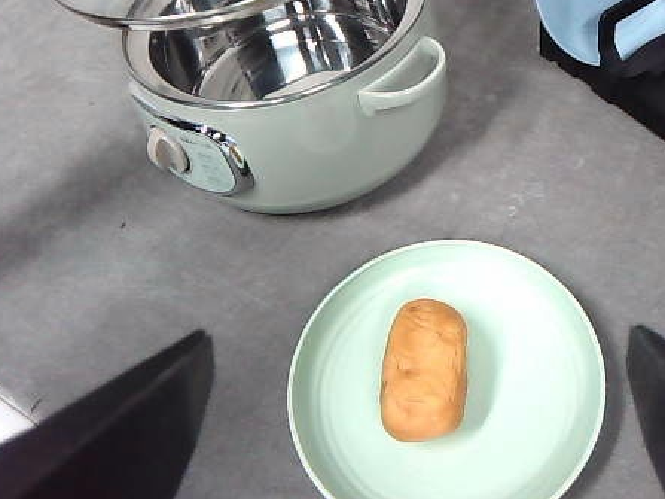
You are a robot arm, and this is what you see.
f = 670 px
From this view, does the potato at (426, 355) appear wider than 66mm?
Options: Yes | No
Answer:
No
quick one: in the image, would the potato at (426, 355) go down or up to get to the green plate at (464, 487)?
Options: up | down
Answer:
down
